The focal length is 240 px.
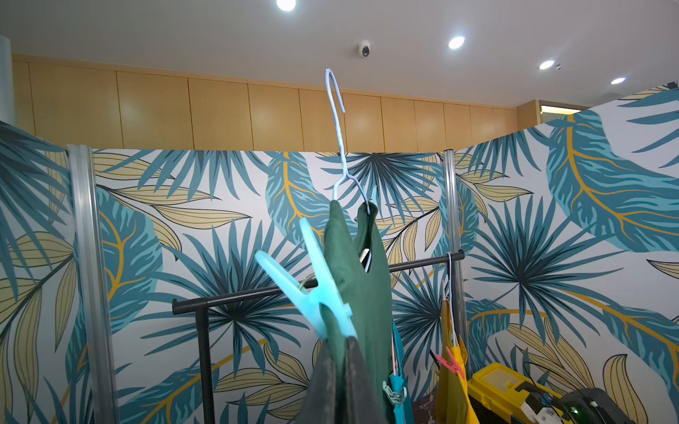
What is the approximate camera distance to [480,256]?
3.159 feet

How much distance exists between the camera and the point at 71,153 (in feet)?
1.82

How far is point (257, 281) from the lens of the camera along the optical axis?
748mm

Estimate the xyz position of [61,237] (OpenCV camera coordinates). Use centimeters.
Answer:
(-58.3, 5.1, 49.8)

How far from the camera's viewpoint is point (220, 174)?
71.0 cm

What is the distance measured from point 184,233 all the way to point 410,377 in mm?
971

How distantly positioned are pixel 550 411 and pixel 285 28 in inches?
90.24

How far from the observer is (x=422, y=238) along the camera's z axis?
1.01 m

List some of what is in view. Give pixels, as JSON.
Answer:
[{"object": "light blue clothespin", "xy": [312, 290]}]

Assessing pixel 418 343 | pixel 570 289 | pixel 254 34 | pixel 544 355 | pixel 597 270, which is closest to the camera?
pixel 597 270

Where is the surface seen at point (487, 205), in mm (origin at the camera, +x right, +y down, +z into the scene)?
(573, -19, 916)

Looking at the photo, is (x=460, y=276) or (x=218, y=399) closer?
(x=218, y=399)

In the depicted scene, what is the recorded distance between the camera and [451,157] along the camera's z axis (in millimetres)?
1041

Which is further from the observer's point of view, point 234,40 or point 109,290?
point 234,40

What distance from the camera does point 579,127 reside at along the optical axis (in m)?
0.65

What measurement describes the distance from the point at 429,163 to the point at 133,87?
2.39 metres

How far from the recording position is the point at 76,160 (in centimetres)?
55.8

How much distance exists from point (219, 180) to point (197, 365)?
499mm
